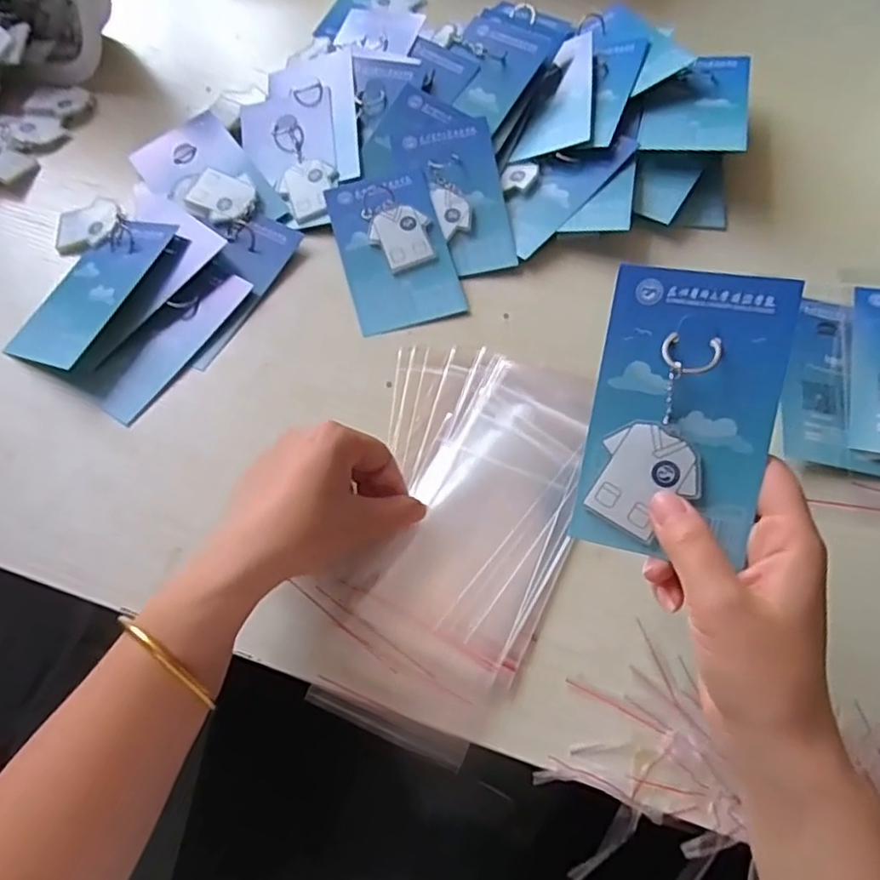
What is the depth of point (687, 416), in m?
0.297
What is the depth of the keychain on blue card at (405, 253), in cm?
48.9
